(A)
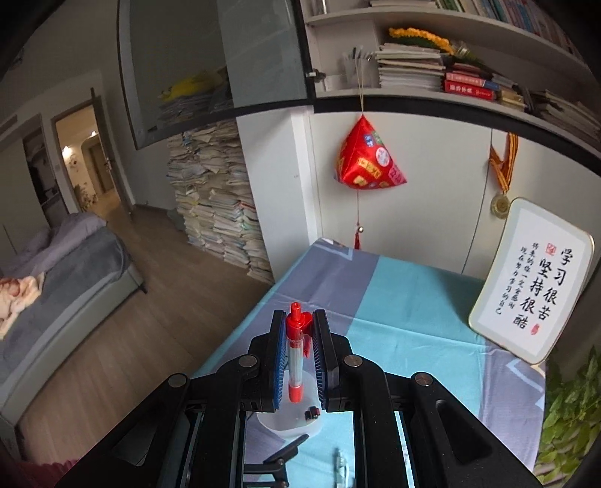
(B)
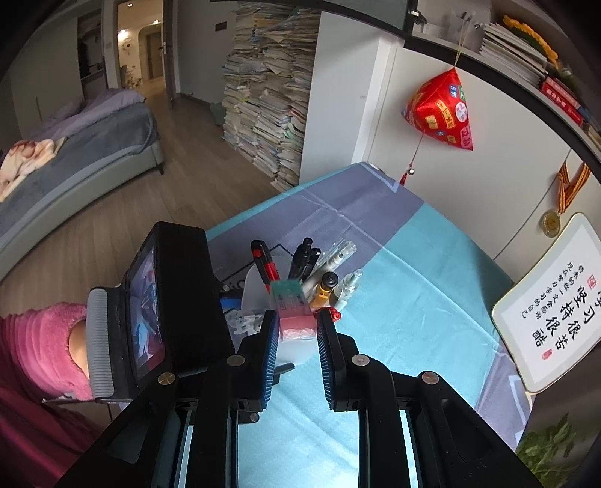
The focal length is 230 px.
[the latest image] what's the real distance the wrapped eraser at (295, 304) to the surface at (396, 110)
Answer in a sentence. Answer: I'd say 660 mm.
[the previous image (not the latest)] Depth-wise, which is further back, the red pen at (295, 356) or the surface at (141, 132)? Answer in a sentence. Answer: It's the surface at (141, 132).
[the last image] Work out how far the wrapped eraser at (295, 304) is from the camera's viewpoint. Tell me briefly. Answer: Somewhere near 118 mm.
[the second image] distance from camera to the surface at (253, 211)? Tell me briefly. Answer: Around 345 mm.
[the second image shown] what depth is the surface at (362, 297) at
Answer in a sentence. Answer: The depth is 274 mm.
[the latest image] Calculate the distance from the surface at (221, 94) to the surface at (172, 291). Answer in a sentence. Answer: They're about 2466 mm apart.
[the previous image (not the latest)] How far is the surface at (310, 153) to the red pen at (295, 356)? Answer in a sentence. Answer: They're about 679 mm apart.
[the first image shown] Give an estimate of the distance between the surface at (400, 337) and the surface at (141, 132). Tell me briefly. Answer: Looks like 550 mm.
